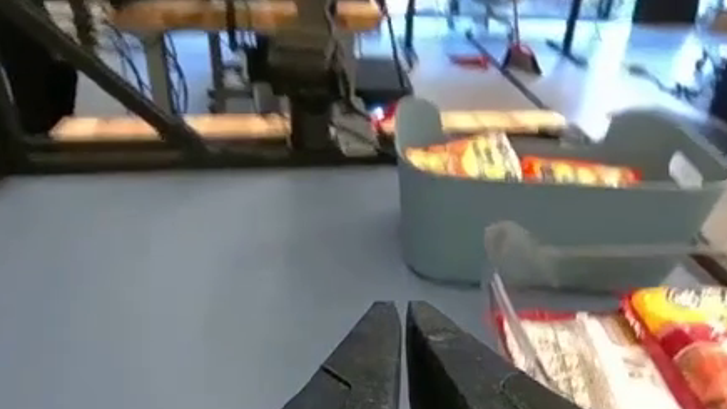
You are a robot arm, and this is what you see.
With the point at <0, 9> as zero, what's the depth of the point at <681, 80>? approx. 315.4 centimetres
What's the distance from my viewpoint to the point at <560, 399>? approx. 6.7 centimetres
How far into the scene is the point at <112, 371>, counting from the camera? approx. 38.1 centimetres
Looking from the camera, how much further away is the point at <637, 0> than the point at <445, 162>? approx. 365.2 centimetres
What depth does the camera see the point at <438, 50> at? approx. 412.8 centimetres
